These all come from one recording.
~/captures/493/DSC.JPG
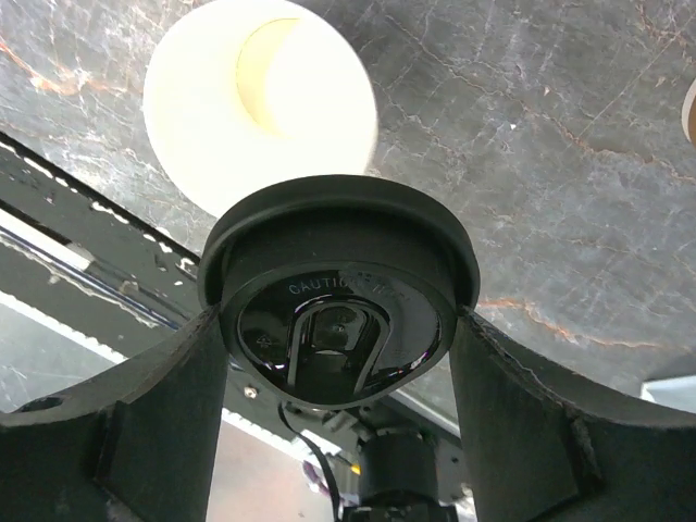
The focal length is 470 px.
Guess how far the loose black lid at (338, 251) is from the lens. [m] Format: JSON {"value_m": 0.118}
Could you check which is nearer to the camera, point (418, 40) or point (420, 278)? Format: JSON {"value": "point (420, 278)"}
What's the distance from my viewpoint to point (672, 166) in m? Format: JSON {"value_m": 0.270}
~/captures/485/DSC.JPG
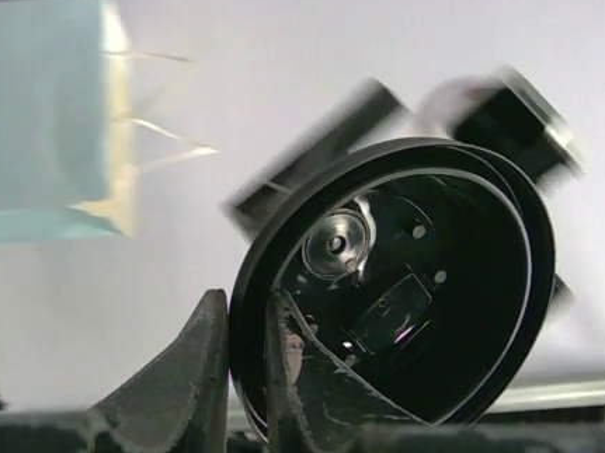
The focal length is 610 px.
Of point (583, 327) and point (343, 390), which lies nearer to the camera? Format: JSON {"value": "point (343, 390)"}
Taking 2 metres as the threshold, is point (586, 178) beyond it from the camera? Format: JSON {"value": false}
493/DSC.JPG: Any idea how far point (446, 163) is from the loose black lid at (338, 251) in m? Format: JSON {"value_m": 0.179}
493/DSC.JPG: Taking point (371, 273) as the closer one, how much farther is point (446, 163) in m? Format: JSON {"value_m": 0.156}
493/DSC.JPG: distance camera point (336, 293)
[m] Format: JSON {"value_m": 0.128}
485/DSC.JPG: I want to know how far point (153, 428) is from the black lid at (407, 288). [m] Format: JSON {"value_m": 0.109}
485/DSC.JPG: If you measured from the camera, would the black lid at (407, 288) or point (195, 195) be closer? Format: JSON {"value": "black lid at (407, 288)"}
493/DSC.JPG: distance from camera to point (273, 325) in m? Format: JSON {"value_m": 0.134}
